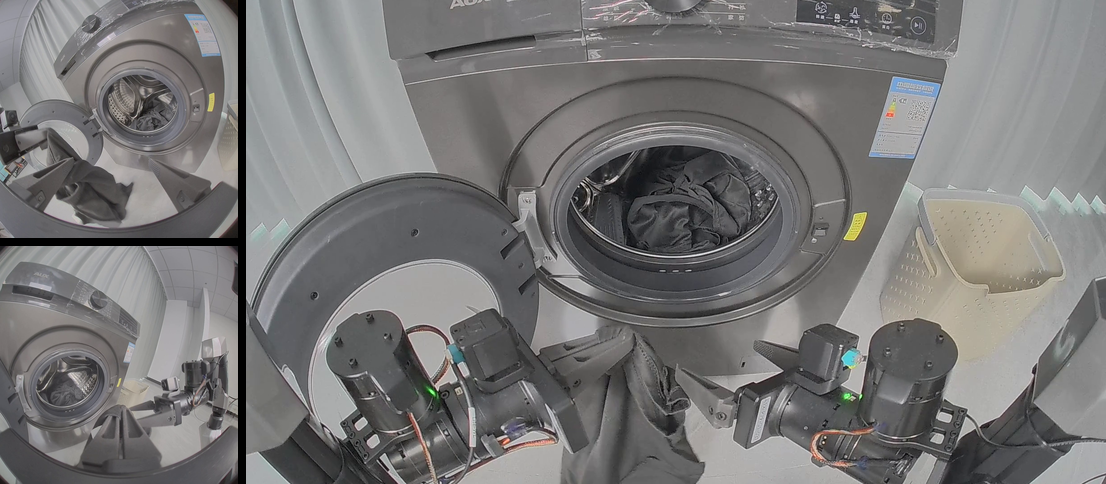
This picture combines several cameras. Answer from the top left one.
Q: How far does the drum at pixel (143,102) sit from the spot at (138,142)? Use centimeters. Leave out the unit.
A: 29.9
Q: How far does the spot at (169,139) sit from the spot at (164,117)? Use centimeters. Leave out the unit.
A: 25.3
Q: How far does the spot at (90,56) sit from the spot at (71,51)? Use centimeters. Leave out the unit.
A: 8.8
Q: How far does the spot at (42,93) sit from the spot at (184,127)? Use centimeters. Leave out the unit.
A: 245.3
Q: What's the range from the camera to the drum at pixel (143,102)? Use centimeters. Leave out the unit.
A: 55.7
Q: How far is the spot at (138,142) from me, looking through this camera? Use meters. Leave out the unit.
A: 0.376
